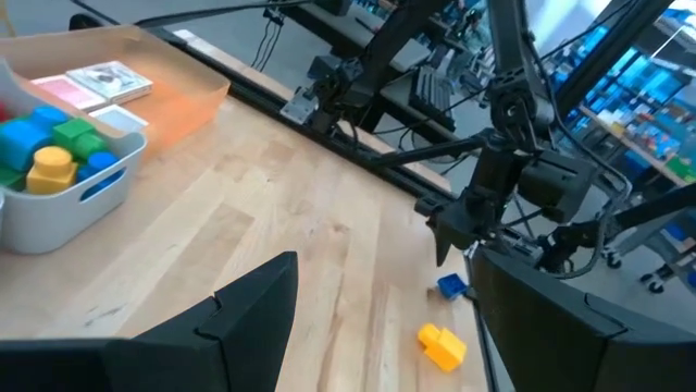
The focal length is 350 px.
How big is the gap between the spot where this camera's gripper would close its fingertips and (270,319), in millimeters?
41

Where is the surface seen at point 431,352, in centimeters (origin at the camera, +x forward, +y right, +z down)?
(44.1, 10.1, 19.1)

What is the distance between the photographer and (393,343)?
435 mm

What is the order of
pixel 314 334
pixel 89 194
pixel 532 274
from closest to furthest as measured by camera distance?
pixel 532 274, pixel 89 194, pixel 314 334

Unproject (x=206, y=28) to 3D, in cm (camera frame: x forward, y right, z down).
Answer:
(298.1, -123.4, -145.5)

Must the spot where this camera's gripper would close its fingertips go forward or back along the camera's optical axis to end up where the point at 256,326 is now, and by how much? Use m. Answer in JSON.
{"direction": "back", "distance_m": 0.037}

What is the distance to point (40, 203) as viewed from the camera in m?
0.27

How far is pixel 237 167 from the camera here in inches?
21.15

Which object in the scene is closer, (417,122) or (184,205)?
(184,205)

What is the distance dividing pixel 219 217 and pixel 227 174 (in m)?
0.09

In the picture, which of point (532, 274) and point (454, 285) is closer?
point (532, 274)

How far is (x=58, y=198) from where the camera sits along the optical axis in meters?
0.28

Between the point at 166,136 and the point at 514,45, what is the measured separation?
1.536 feet

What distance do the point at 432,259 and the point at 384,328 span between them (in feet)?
0.66

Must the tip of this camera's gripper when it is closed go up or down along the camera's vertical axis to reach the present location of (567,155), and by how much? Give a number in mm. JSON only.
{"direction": "up", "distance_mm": 71}

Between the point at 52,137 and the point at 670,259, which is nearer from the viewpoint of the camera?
the point at 52,137

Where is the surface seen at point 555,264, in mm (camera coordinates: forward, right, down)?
(795, 464, 146)

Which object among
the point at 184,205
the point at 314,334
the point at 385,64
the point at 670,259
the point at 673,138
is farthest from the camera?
the point at 673,138

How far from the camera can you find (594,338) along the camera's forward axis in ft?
0.19

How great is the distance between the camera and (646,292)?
3383 millimetres

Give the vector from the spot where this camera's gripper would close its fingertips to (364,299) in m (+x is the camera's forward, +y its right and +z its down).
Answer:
(0.354, 0.008, 0.113)

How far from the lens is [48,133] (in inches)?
13.44

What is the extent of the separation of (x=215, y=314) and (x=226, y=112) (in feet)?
2.05

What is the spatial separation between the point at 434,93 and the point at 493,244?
743 millimetres

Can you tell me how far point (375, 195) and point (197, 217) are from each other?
13.47 inches

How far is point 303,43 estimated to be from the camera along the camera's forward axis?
387.3 cm

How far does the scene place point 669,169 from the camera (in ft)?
11.40
